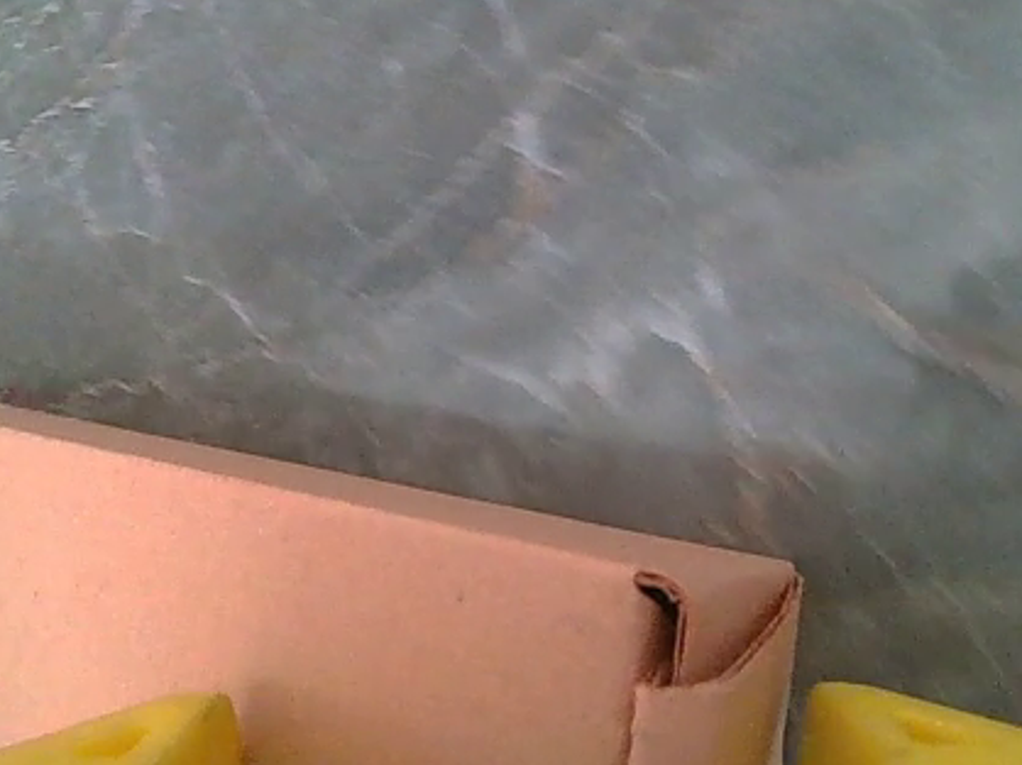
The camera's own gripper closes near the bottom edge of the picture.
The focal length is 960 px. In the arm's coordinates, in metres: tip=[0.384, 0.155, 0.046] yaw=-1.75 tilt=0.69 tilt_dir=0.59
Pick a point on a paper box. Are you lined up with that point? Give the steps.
Paper box: pixel (512, 714)
Where the gripper would land if lowered straight down: (517, 730)
Gap right in the picture ~ 0.006 m
Gap up in the picture ~ 0.005 m
Picture right, in the arm's axes = (cos(yaw), sin(yaw)) = (cos(-1.75), sin(-1.75)) = (-0.178, -0.984)
Picture up, in the arm's axes = (-sin(yaw), cos(yaw)) = (0.984, -0.178)
Move = gap right * picture right + gap up * picture up = 0.006 * (-0.178, -0.984) + 0.005 * (0.984, -0.178) = (0.004, -0.007) m
New position = tip + move = (0.384, 0.155) + (0.004, -0.007) = (0.388, 0.148) m
Length of the move = sqrt(0.004**2 + (-0.007)**2) = 0.008 m
Lined up (within 0.02 m)? 0.008 < 0.02, so yes
